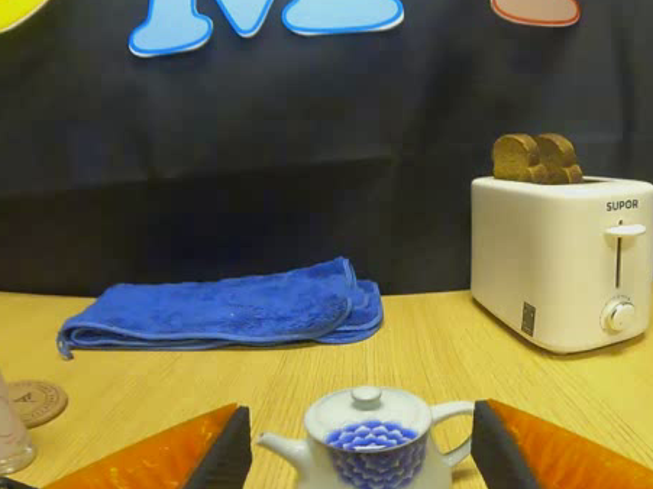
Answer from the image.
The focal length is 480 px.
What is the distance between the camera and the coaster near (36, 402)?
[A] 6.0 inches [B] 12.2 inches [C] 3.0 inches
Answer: [B] 12.2 inches
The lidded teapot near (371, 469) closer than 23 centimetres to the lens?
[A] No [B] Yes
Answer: [B] Yes
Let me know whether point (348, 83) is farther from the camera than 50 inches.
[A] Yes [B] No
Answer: [B] No
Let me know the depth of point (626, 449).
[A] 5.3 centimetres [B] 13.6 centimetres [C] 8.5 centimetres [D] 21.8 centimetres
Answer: [D] 21.8 centimetres
